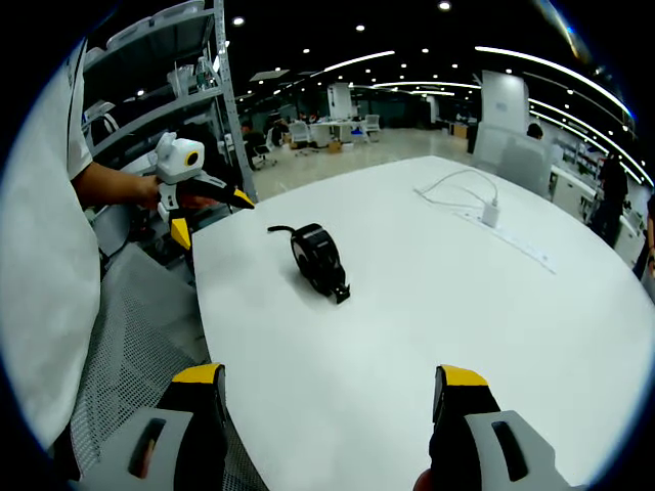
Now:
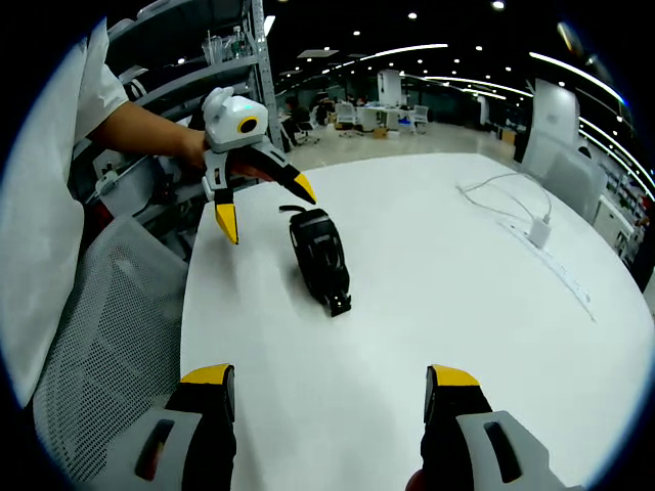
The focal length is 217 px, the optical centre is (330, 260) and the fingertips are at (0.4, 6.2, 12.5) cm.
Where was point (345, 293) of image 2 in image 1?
[343, 285]
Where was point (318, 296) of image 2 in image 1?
[323, 290]
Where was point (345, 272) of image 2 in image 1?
[341, 269]
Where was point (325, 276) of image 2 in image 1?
[327, 274]
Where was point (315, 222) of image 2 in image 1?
[315, 233]
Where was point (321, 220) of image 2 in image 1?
[319, 231]
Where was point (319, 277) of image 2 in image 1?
[323, 275]
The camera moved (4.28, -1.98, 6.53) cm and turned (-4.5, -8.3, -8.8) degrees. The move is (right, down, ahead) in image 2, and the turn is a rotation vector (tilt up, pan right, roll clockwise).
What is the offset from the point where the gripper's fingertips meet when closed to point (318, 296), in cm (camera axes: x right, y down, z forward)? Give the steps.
Same point in image 1: (323, 290)
Lens distortion: small
With the camera's turn undone = (323, 290) rotated by (4.5, 8.3, 8.8) degrees = (351, 274)
Parallax in x = 351 - 318 = 33 px
Pixels from centre = 351 - 330 = 21 px
Depth = (focal length × move right - pixels from centre × move ahead) / parallax = (217 × 4.28 - 21 × 6.53) / 33 = (928.76 - 137.13) / 33 = 791.63 / 33 = 24.0 cm
Right of the camera = (x - centre x) × depth / focal length = (318 - 330) × 24.0 / 217 = -1.3 cm
Down from the camera = (y - centre y) × depth / focal length = (296 - 260) × 24.0 / 217 = 4.0 cm
From the fingertips = (right, down, depth) - fingertips = (-1.3, 4.0, 24.0) - (0.4, 6.2, 12.5) = (-1.7, -2.2, 11.5) cm
Between the fingers? no
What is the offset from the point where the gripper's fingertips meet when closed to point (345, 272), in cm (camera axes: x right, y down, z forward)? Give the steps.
Same point in image 1: (341, 269)
Lens distortion: small
With the camera's turn undone = (341, 269) rotated by (4.5, 8.3, 8.8) degrees = (373, 256)
Parallax in x = 373 - 345 = 28 px
Pixels from centre = 373 - 330 = 43 px
Depth = (focal length × move right - pixels from centre × move ahead) / parallax = (217 × 4.28 - 43 × 6.53) / 28 = (928.76 - 280.79) / 28 = 647.97 / 28 = 23.1 cm
Right of the camera = (x - centre x) × depth / focal length = (345 - 330) × 23.1 / 217 = 1.6 cm
Down from the camera = (y - centre y) × depth / focal length = (272 - 260) × 23.1 / 217 = 1.3 cm
From the fingertips = (right, down, depth) - fingertips = (1.6, 1.3, 23.1) - (0.4, 6.2, 12.5) = (1.2, -4.9, 10.6) cm
Between the fingers? no
